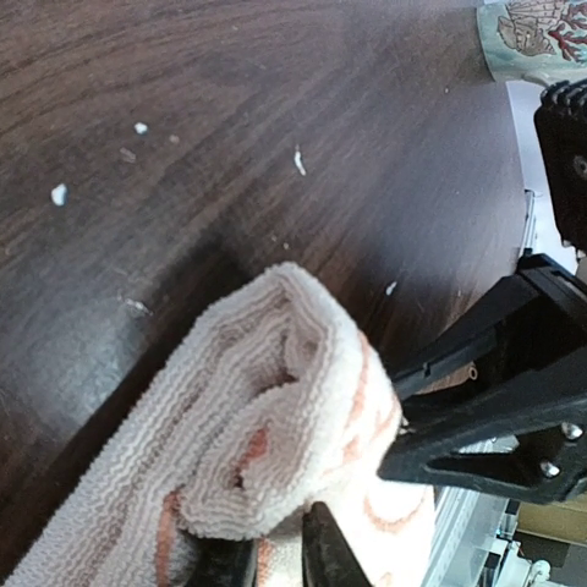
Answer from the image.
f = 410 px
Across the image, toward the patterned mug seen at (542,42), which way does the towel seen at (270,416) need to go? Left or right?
right
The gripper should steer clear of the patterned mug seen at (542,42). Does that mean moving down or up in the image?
down
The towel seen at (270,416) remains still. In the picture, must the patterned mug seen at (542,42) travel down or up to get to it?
down
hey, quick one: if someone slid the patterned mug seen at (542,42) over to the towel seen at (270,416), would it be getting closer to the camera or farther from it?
closer
